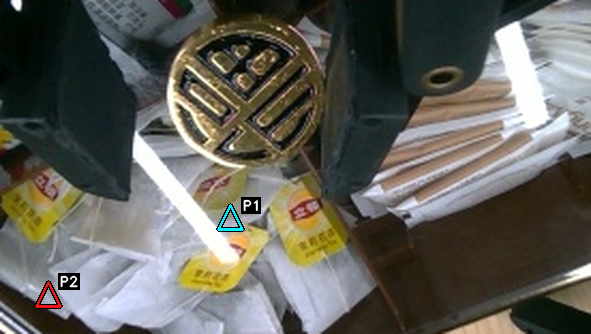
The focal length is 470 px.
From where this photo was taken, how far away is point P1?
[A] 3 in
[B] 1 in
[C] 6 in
[C]
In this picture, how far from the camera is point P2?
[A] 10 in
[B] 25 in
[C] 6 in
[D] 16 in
[C]
